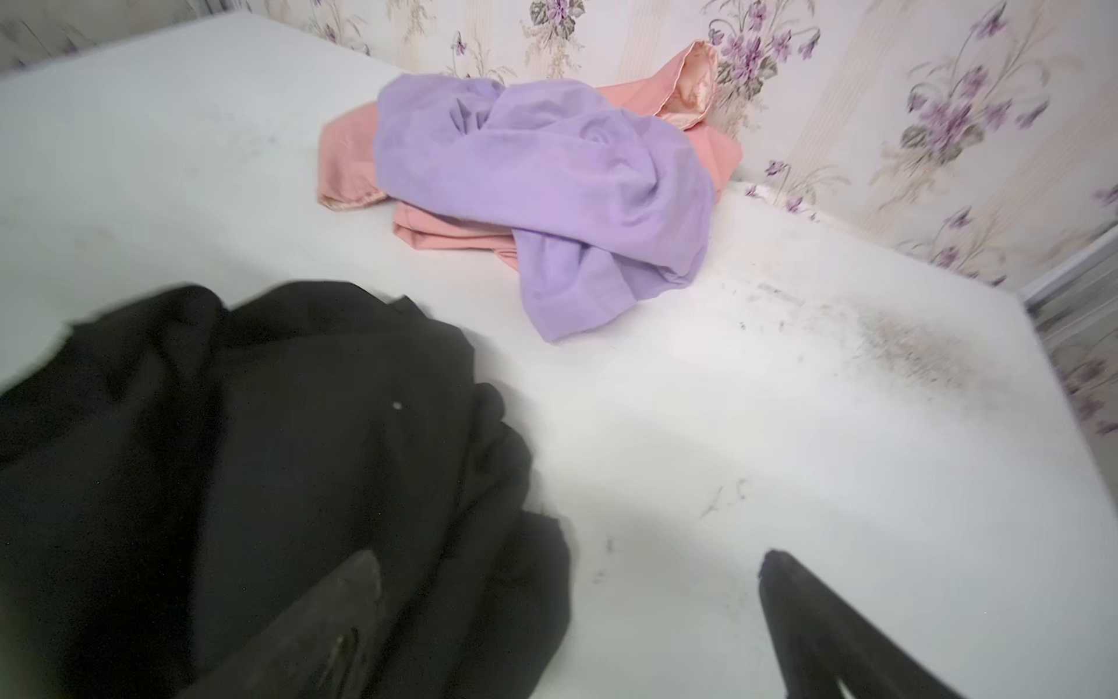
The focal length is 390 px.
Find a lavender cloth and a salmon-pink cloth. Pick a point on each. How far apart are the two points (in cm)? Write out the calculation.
Lavender cloth: pixel (533, 158), depth ≈ 28.8 cm
Salmon-pink cloth: pixel (673, 95), depth ≈ 41.9 cm
Difference across the image ≈ 18.4 cm
Depth difference = 41.9 - 28.8 = 13.1 cm
Straight-line distance = √(difference across the image² + depth difference²) = √(18.4² + 13.1²) = 22.6 cm
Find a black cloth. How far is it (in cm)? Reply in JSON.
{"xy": [223, 447], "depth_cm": 16.4}
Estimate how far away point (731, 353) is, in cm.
33.5
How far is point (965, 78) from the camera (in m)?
0.387
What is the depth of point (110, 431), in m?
0.142
